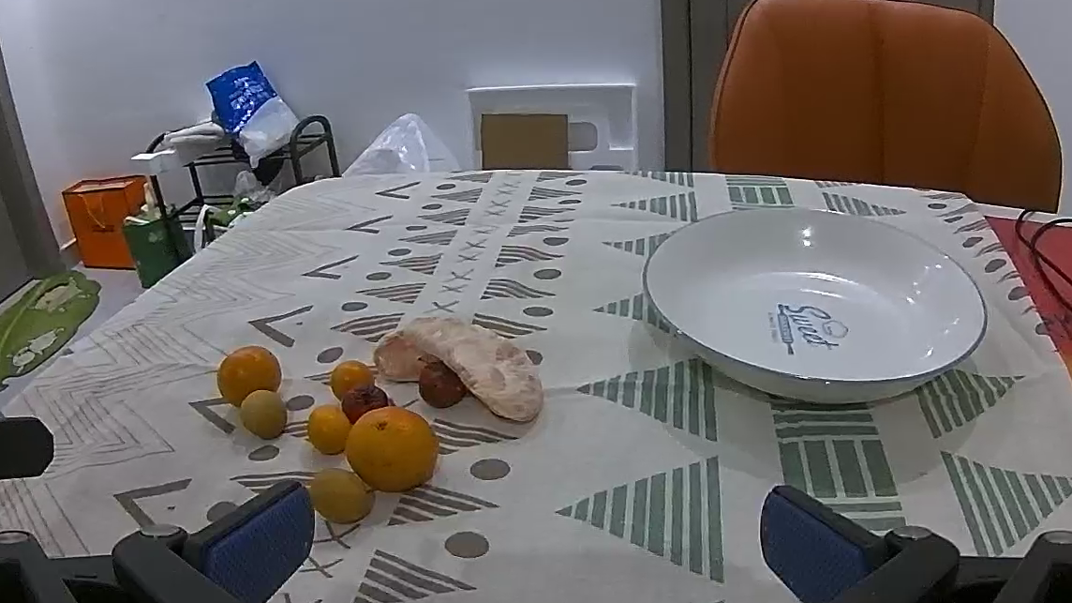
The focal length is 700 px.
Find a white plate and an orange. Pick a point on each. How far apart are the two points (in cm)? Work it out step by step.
White plate: pixel (807, 305), depth ~ 42.0 cm
Orange: pixel (391, 444), depth ~ 31.0 cm
Difference across the image ~ 24.6 cm
Depth difference = 42.0 - 31.0 = 11.0 cm
Distance = sqrt(difference across the image**2 + depth difference**2) = sqrt(24.6**2 + 11.0**2) = 26.9 cm
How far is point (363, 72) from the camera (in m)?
1.910
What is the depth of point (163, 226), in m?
2.107
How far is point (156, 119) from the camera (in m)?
2.136
